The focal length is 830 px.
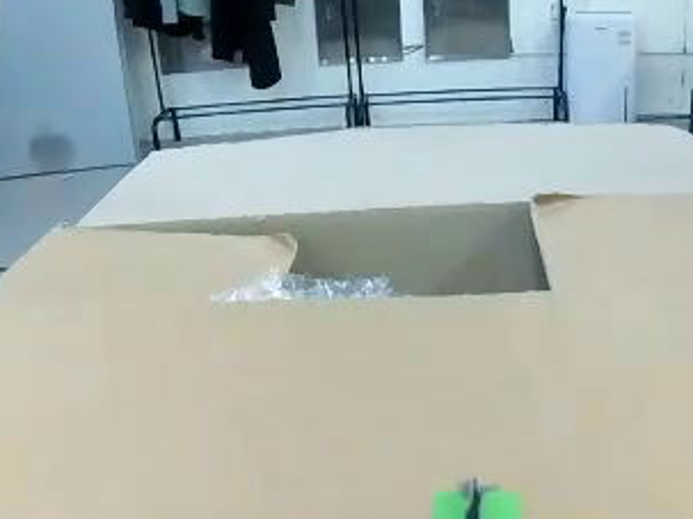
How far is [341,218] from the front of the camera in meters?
0.341

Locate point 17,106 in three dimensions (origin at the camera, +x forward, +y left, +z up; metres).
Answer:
(3.702, 1.564, 0.736)

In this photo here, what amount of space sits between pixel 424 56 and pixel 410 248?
369.6 centimetres

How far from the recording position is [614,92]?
361.3 cm

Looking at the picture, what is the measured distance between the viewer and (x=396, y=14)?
382.2 cm

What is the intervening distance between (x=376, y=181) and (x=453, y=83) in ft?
12.096

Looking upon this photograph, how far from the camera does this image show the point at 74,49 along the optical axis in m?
3.588

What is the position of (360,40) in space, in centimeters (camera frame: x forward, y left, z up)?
(387.9, -5.5, 104.9)

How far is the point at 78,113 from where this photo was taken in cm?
371.1

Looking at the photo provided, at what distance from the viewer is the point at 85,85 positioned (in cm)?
365.4

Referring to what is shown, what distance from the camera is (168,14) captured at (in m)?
3.540

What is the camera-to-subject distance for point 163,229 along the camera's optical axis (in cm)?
35.3

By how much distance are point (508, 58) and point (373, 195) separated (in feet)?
12.190

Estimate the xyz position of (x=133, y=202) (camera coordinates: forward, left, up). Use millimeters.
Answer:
(385, 101, 28)

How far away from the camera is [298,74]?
12.948ft
